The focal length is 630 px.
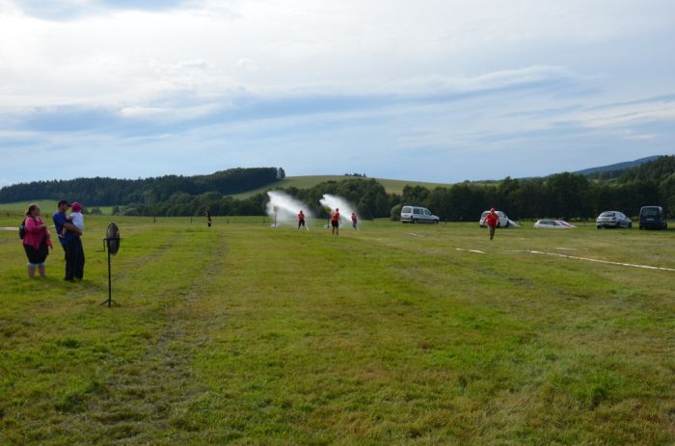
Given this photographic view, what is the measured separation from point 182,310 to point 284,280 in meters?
4.58

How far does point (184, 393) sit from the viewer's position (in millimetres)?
6457

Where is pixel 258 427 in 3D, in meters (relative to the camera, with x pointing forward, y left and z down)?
(5.54, 0.69, 1.80)

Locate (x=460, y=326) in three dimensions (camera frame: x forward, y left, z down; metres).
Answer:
(9.76, -1.90, 1.60)

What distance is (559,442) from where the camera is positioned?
5270 millimetres

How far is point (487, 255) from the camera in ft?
73.7

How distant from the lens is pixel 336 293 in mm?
13383

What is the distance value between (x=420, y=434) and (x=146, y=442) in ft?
7.59

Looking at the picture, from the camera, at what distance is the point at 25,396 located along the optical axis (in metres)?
6.26

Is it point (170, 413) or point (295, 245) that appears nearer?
point (170, 413)

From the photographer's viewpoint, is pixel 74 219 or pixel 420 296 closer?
pixel 420 296

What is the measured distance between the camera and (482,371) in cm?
720

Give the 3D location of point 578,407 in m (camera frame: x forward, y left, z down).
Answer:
(6.01, -2.29, 1.76)

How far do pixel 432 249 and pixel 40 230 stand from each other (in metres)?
15.3

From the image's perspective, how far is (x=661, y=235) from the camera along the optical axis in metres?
41.7

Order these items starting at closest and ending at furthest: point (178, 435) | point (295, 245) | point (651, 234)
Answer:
point (178, 435) → point (295, 245) → point (651, 234)

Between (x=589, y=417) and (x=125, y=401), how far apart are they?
4.43m

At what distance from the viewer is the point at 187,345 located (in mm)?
8547

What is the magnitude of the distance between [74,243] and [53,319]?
5.33m

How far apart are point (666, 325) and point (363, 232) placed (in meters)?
35.9

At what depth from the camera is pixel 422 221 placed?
69.1 metres

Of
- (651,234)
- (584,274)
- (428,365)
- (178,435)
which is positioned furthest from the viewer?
(651,234)

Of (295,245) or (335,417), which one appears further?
(295,245)
